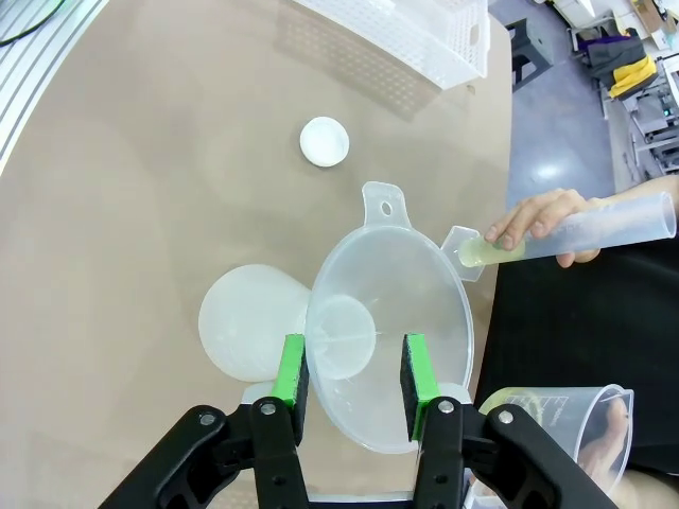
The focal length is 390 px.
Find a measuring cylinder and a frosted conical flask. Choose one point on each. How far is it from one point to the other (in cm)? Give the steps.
Measuring cylinder: pixel (594, 227), depth: about 29.5 cm
Frosted conical flask: pixel (249, 323), depth: about 34.3 cm
Offset in the image plane: about 32.5 cm
Depth offset = 34.3 - 29.5 = 4.8 cm
Distance = sqrt(offset in the image plane^2 + depth offset^2) = sqrt(32.5^2 + 4.8^2) = 32.9 cm
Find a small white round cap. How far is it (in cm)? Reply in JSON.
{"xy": [324, 141], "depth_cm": 39.3}
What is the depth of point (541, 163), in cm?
219.5
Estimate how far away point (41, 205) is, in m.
0.260
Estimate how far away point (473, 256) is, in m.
0.404
